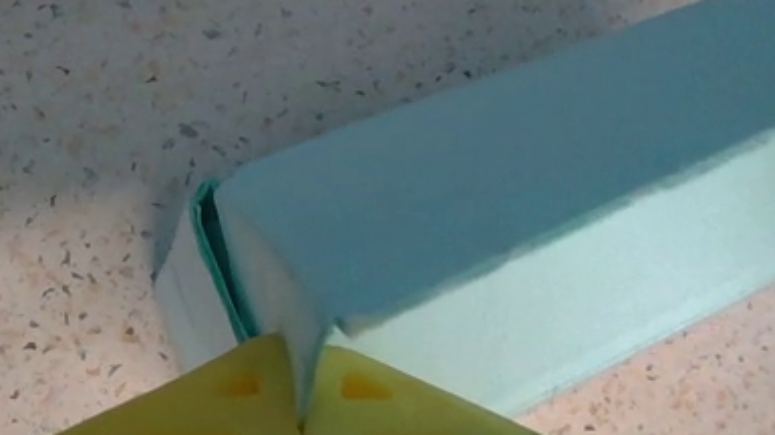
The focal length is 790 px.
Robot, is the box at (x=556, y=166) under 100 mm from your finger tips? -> Yes
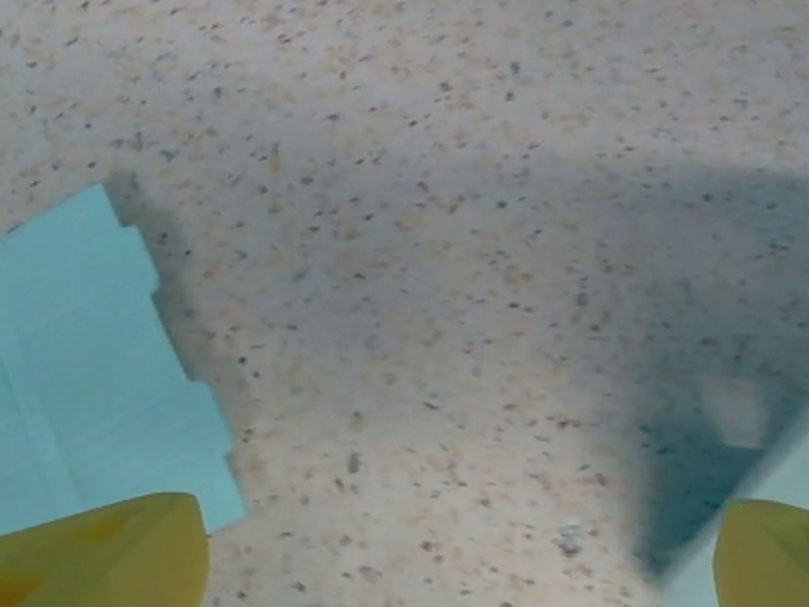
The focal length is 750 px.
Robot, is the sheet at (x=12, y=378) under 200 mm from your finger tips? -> Yes
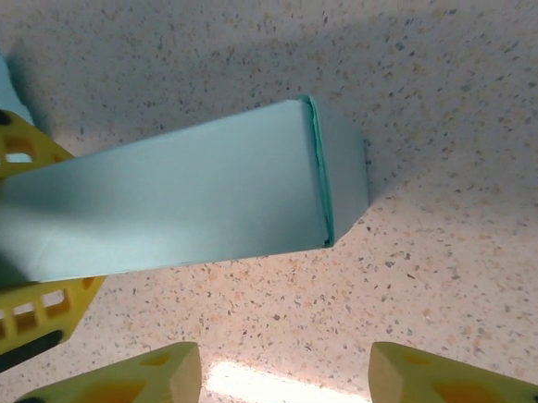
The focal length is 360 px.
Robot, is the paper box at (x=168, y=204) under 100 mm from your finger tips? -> Yes
